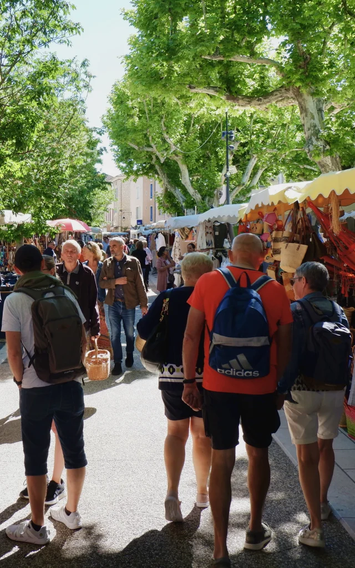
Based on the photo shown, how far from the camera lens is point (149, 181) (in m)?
67.8

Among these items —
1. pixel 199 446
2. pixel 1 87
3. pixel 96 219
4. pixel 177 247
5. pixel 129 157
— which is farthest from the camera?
pixel 96 219

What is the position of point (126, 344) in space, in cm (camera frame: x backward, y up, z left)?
(-802, -90, 76)

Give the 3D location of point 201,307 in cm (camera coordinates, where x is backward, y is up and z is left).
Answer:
(-309, -14, -14)

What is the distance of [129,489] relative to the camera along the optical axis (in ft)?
13.0

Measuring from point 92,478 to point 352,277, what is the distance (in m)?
3.11

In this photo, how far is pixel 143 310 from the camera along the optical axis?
699 cm

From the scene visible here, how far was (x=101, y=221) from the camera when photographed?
45.9 meters

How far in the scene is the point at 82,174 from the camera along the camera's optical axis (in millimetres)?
27828

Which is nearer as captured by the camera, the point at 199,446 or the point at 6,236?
the point at 199,446

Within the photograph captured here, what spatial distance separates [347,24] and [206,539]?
31.7 ft

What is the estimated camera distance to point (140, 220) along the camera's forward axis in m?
56.2

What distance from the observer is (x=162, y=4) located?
1239 cm

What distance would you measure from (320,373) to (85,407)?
3245 millimetres

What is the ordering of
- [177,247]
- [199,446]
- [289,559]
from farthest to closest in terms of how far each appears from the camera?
[177,247], [199,446], [289,559]

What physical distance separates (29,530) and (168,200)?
99.6 feet

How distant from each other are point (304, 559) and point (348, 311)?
299cm

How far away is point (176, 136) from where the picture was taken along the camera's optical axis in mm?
27797

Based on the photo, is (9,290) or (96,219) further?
(96,219)

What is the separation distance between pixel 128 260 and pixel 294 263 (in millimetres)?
2793

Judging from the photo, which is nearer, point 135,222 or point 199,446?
point 199,446

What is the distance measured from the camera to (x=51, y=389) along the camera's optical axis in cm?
319

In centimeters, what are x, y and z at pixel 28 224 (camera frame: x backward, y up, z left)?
(-1221, 136, 339)
